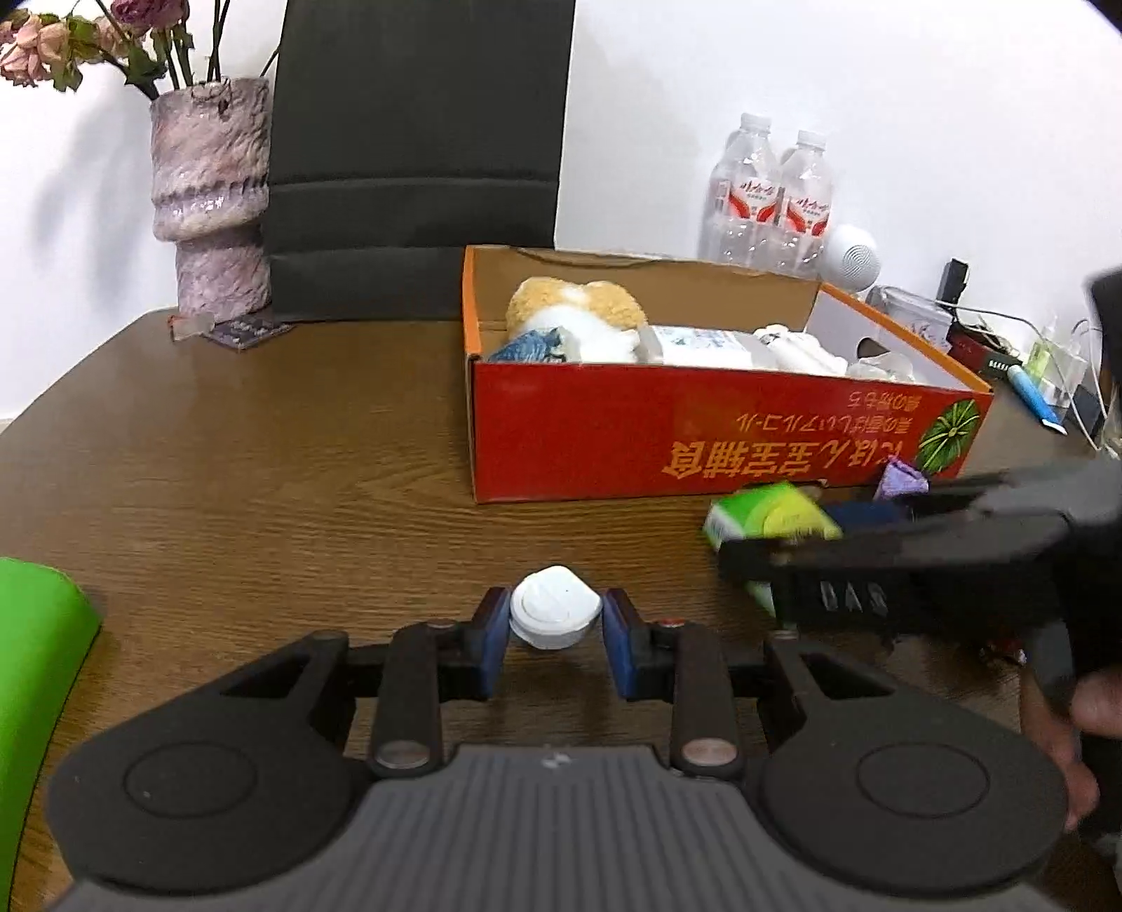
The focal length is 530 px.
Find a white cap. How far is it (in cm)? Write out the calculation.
Position in the image: (555, 606)
Opposite edges: (526, 642), (577, 575)
Apparent span = √((577 - 526)² + (642 - 575)²) = 84 px
Actual span ≈ 2.6 cm
Depth = focal length · actual span / apparent span = 530 · 2.6 / 84 = 16.4 cm
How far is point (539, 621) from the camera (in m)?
0.148
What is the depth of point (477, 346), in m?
0.202
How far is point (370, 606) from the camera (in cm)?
18.2
